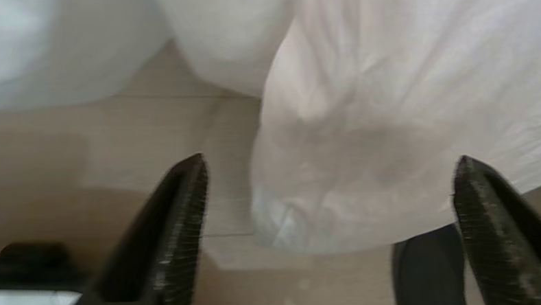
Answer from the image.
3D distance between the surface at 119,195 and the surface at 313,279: 325 mm.
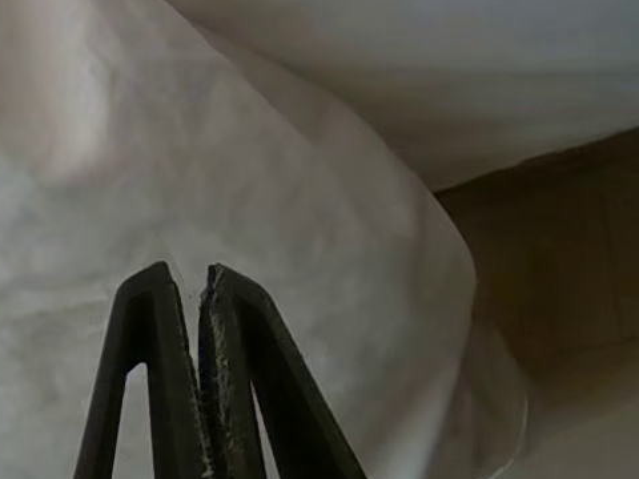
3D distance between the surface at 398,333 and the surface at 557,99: 90 mm.
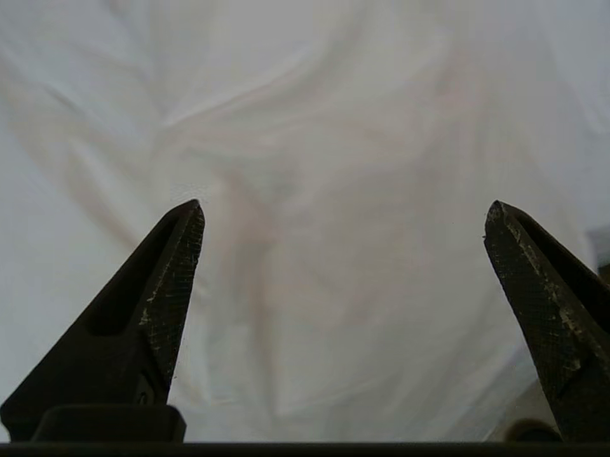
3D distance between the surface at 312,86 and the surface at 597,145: 269 mm.
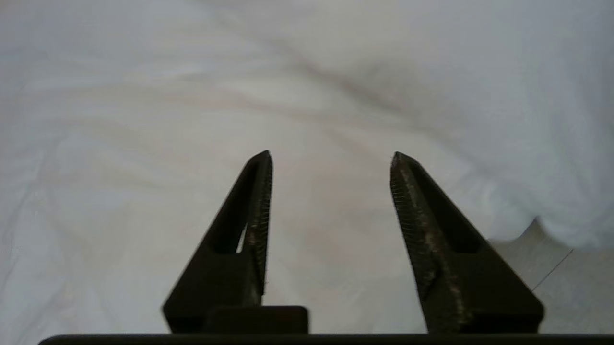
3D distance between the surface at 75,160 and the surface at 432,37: 675 mm.
